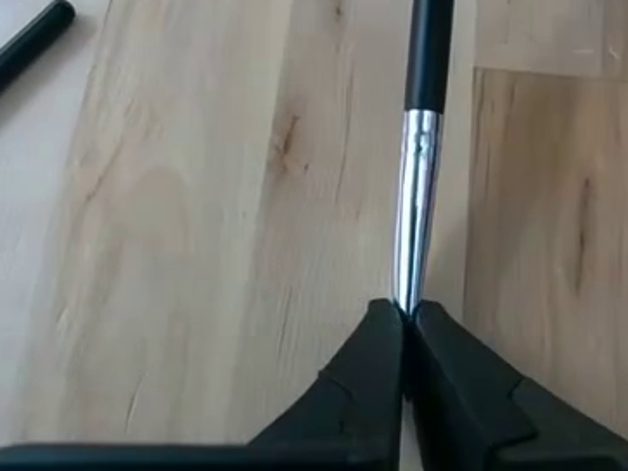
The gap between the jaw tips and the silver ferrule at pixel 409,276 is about 1.0 inches.
